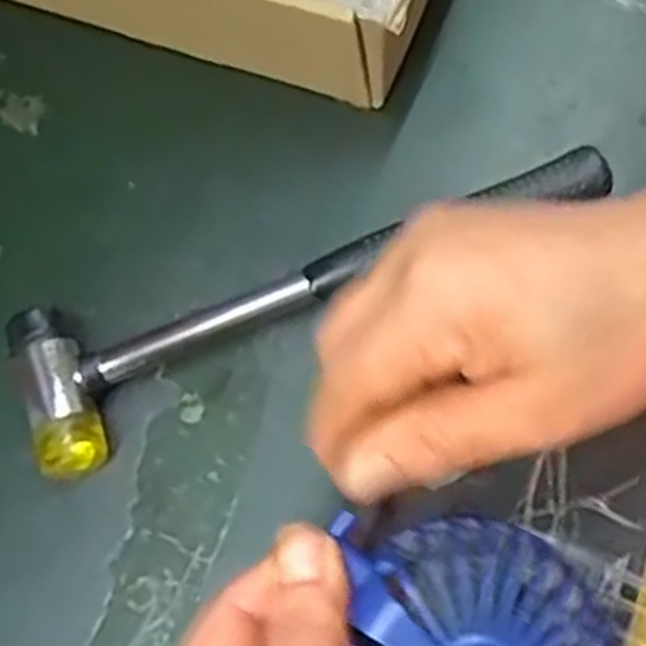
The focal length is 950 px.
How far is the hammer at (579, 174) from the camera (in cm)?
36.8
